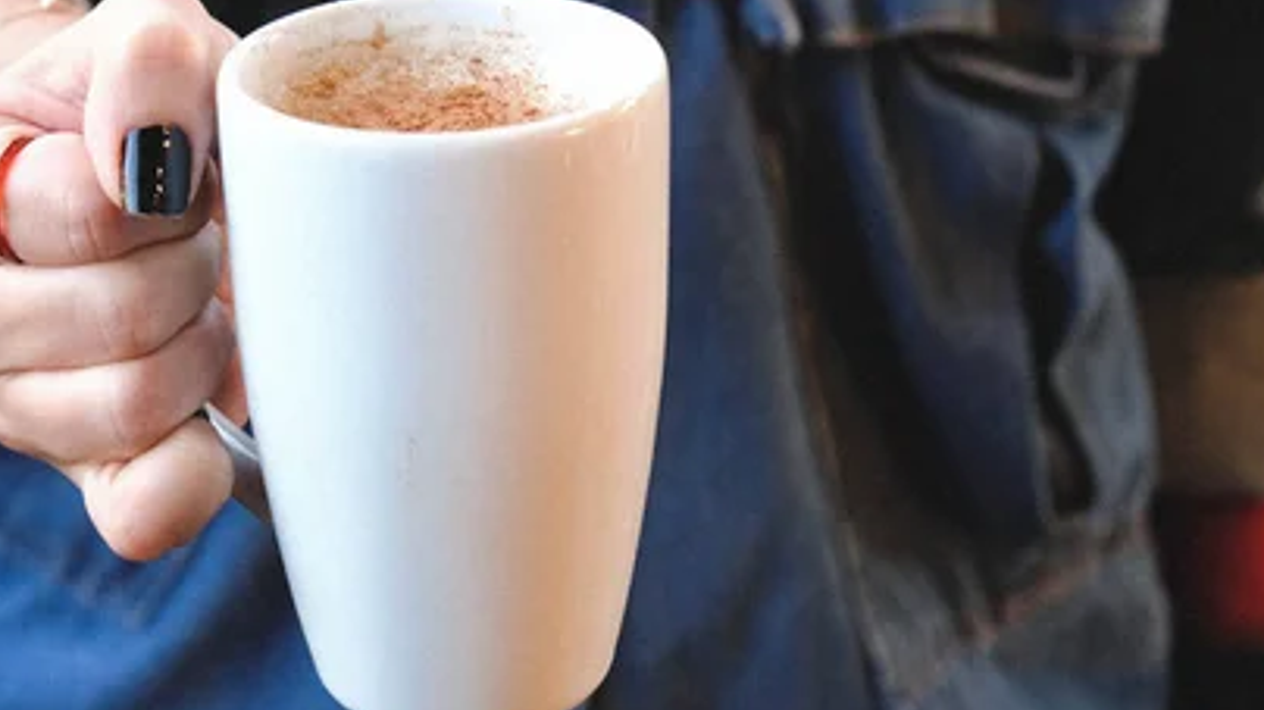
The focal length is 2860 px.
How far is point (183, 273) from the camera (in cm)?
52.5
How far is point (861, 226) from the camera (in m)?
0.781
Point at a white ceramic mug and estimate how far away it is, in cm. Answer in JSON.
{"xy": [455, 358], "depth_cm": 49.6}
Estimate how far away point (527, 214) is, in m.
0.486
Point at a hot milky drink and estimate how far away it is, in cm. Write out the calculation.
Pixel: (417, 86)
Endpoints: (283, 86), (564, 104)
Size in pixels = √((564 − 283)² + (104 − 86)²) = 282 px
Actual size ≈ 5.1 cm
Depth = focal length × actual size / size in pixels = 2860 × 5.1 / 282 = 51.7 cm
